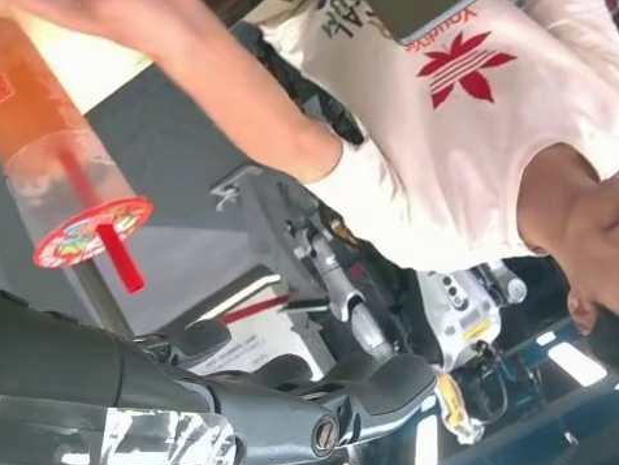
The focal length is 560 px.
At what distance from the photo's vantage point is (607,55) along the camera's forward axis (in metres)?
0.80

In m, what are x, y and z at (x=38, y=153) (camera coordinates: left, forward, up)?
(0.188, 0.384, 0.055)

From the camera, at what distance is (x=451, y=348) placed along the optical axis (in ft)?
6.17

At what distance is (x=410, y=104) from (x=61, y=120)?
0.51 m

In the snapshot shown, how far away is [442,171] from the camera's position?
78.2 cm

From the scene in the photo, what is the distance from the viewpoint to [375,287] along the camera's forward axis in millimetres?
2004

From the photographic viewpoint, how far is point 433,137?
0.78 metres

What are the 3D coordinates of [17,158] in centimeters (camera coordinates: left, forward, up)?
(20.4, 38.6, 5.2)

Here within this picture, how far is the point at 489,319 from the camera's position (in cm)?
194.0

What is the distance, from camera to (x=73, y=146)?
0.39 metres

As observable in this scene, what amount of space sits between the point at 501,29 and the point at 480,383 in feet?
4.90

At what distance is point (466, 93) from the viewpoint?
0.78m

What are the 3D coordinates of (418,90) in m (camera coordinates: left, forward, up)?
(-0.151, 0.785, 0.198)

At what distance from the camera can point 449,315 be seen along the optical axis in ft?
6.25
